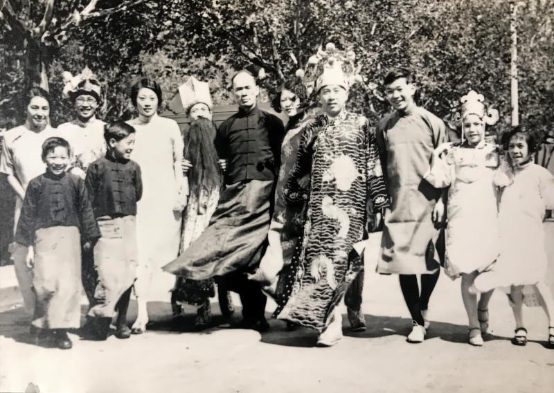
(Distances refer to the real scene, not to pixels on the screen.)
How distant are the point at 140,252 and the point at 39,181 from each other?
3.14 ft

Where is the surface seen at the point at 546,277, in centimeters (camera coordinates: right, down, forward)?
(187, 56, 434)

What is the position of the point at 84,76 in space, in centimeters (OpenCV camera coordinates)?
(-152, -95, 495)

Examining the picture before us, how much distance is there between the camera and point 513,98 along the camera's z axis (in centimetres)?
477

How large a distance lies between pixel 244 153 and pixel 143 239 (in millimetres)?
1051

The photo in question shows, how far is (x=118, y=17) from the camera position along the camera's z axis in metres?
5.96

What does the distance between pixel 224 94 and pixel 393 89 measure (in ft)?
13.2

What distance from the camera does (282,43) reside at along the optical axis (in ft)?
20.5

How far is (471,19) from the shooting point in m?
4.83

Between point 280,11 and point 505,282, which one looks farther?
point 280,11

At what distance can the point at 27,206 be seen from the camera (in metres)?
4.45

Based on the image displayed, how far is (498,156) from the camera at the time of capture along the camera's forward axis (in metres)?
4.35

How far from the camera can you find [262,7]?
5.96 m

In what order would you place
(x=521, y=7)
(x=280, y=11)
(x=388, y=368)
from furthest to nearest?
(x=280, y=11) > (x=521, y=7) > (x=388, y=368)

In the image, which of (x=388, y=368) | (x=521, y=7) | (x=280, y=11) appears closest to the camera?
(x=388, y=368)

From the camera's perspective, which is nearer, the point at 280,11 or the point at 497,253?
the point at 497,253

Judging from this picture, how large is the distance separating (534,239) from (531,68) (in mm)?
1318

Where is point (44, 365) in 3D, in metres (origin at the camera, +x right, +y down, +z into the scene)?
(-1.62, 1.18, 4.35)

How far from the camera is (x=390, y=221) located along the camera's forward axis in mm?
4543

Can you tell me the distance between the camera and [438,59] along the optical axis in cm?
489

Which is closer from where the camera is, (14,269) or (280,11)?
(14,269)

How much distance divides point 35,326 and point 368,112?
322 centimetres

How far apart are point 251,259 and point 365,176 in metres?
1.10
